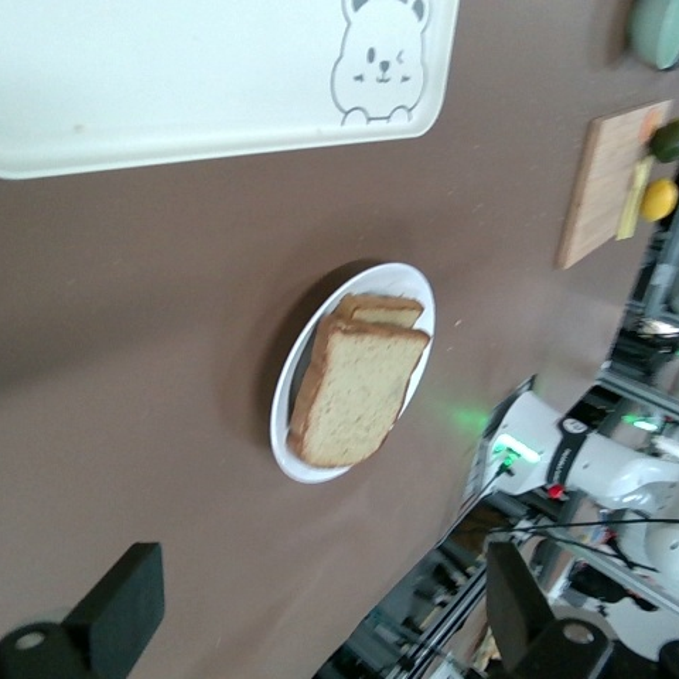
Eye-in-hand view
Prompt: In the image from the wrist camera, what shift lines the gripper up on the tray at (118, 84)?
Response: Left by 11.4 centimeters; up by 18.5 centimeters.

Prompt: Which way should the end effector shift to line up with the plate at (282, 423), left or right?
Response: Left.

Prompt: Would moving the gripper 17 centimeters in its pointing direction leave it still before the plate at (282, 423)? Yes or no?
Response: Yes.

